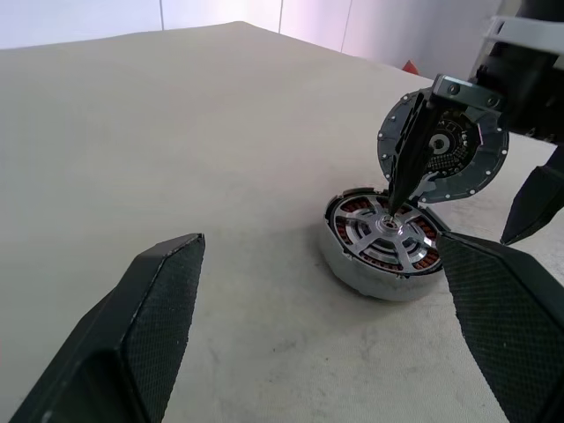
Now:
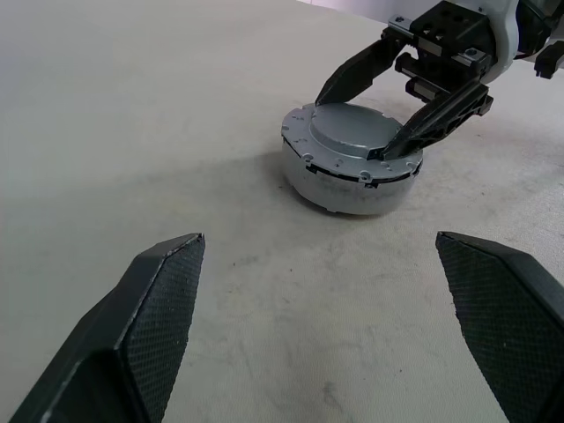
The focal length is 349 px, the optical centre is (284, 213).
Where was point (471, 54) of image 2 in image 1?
moved
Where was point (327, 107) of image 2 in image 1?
moved
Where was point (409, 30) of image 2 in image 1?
moved
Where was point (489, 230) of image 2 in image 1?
hidden
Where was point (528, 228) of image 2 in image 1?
out of view
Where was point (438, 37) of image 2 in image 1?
moved
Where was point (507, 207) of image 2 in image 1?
hidden
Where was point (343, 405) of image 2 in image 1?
out of view
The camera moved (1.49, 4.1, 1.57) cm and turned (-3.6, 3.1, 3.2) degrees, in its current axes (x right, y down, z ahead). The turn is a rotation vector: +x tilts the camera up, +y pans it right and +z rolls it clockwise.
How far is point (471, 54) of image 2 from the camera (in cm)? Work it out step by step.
In image 1: it moved, so can't triangulate
Depth ≈ 20.2 cm
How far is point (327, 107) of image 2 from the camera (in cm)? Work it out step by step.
In image 1: it moved, so can't triangulate
Depth ≈ 24.2 cm
